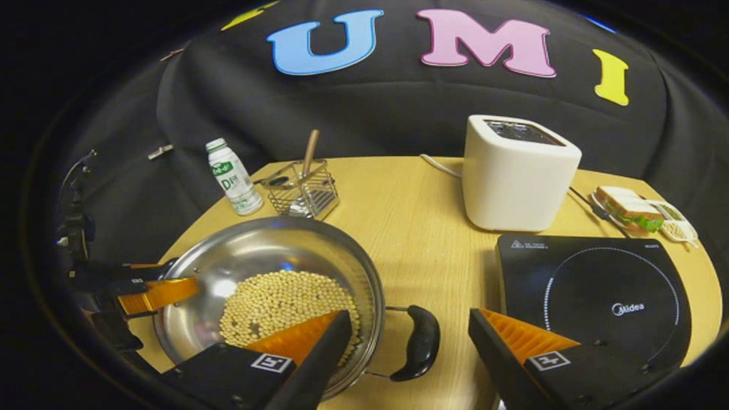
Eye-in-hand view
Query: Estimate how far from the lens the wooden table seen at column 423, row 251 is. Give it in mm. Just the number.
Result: 277
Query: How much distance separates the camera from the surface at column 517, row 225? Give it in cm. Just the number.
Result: 24.7
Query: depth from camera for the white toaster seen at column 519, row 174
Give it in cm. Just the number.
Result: 20.1
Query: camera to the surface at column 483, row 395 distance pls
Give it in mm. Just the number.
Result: 100
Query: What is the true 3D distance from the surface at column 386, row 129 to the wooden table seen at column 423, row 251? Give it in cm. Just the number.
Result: 46.8
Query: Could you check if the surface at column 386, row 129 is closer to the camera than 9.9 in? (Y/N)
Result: N
